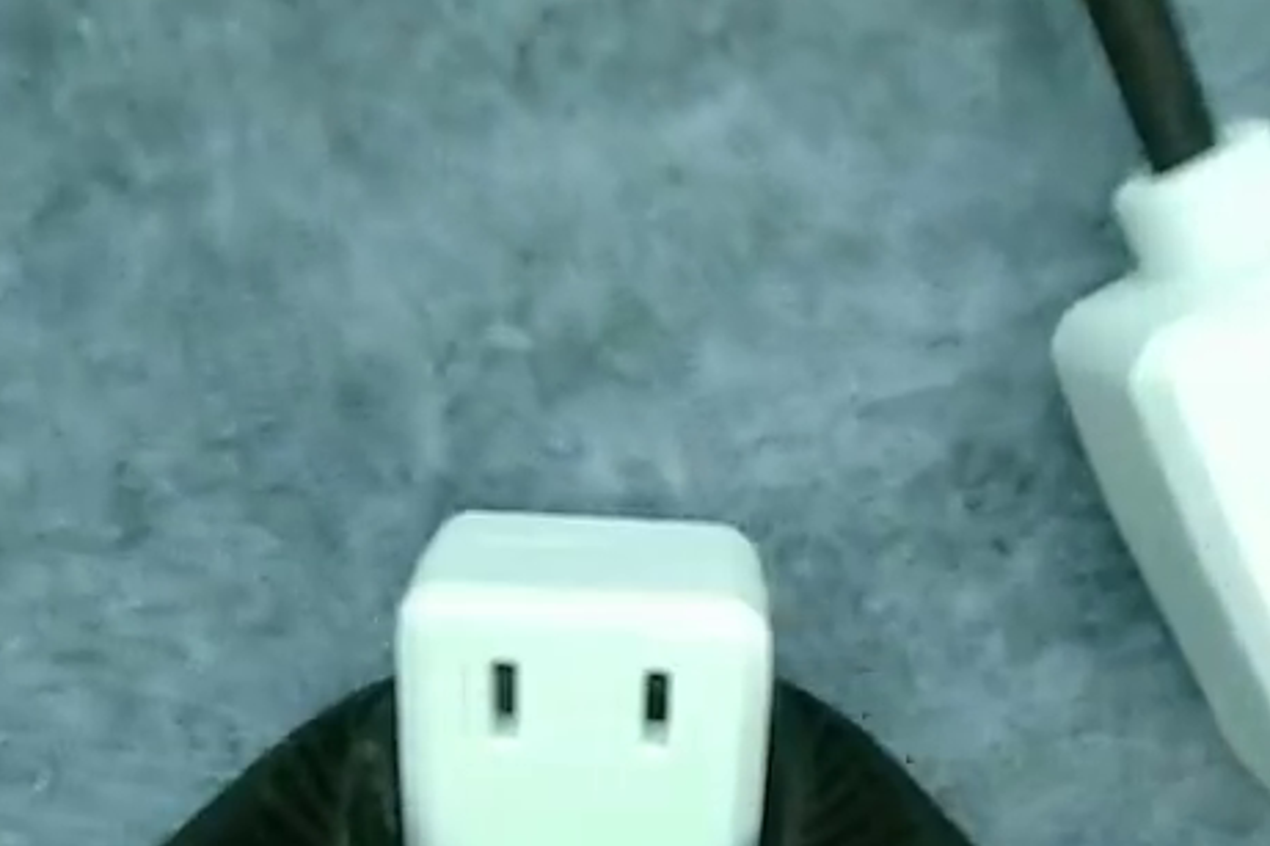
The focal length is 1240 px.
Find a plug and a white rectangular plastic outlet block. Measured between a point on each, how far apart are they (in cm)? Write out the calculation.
Plug: pixel (1249, 381), depth ≈ 9.1 cm
White rectangular plastic outlet block: pixel (588, 657), depth ≈ 10.4 cm
Difference across the image ≈ 5.3 cm
Depth difference = 10.4 - 9.1 = 1.3 cm
Straight-line distance = sqrt(difference across the image^2 + depth difference^2) = sqrt(5.3^2 + 1.3^2) = 5.5 cm
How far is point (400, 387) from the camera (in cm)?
12.3
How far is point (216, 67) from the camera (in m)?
0.115
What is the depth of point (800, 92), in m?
0.109
